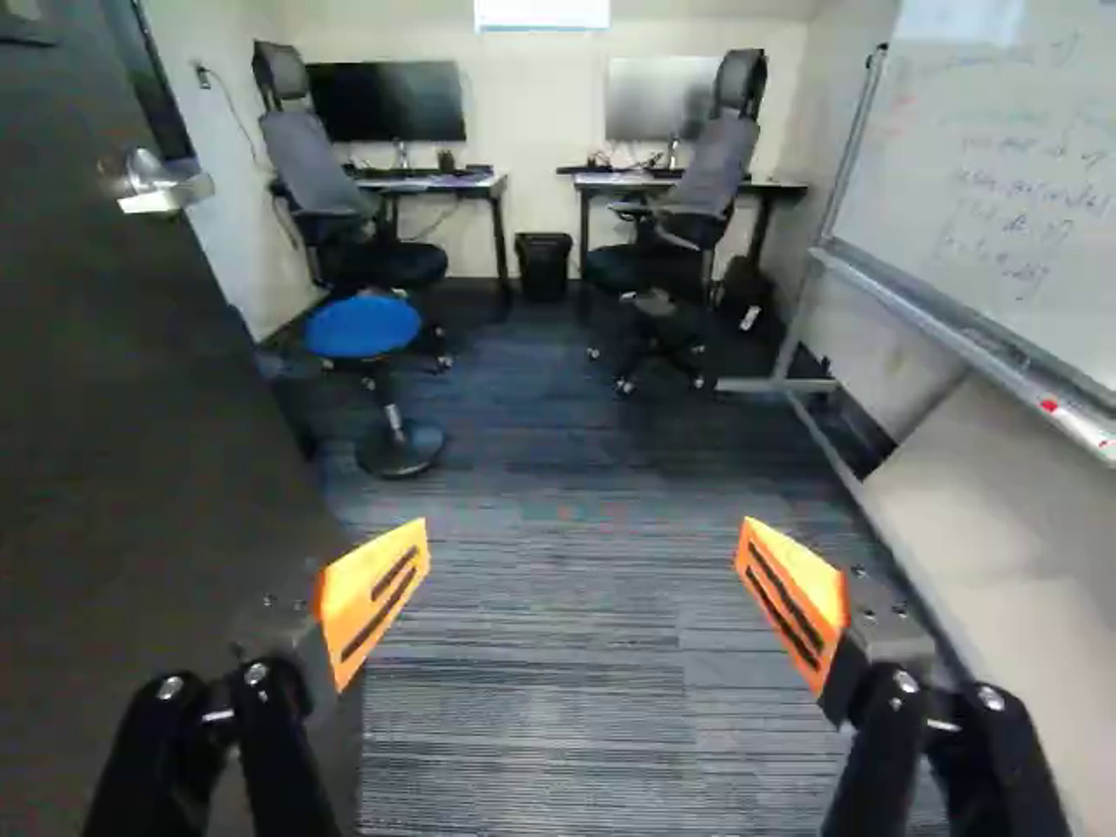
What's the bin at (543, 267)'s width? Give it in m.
0.308 m
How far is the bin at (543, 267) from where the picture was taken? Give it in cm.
271.2 cm
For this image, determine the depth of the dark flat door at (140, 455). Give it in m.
0.441 m
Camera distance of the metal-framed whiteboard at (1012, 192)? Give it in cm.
81.8 cm
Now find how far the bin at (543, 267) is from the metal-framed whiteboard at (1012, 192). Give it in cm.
226.9 cm
